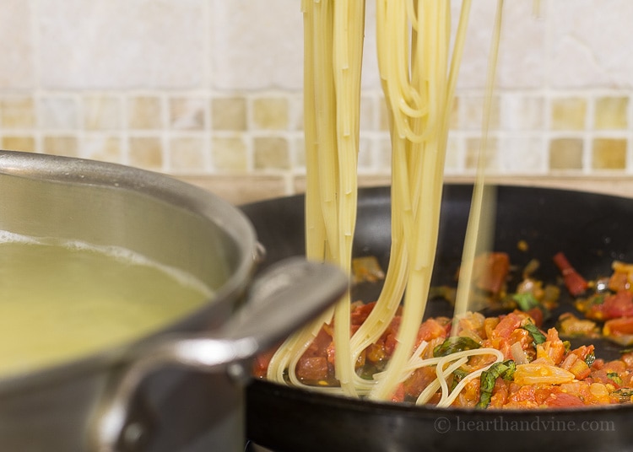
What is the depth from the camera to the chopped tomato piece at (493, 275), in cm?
94.1
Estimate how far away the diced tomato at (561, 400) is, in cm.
78.9
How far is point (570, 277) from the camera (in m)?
0.934
